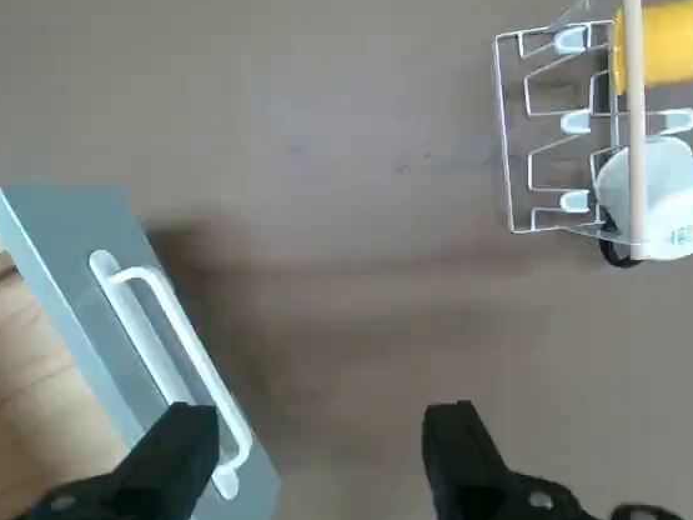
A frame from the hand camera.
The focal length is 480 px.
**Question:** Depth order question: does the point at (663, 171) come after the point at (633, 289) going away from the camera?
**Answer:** No.

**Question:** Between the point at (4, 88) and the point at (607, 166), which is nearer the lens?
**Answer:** That would be the point at (607, 166).

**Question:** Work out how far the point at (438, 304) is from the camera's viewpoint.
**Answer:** That's 599 mm.

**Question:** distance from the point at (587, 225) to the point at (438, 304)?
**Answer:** 201 mm or so.

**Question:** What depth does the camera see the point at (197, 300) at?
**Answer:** Looks like 606 mm.

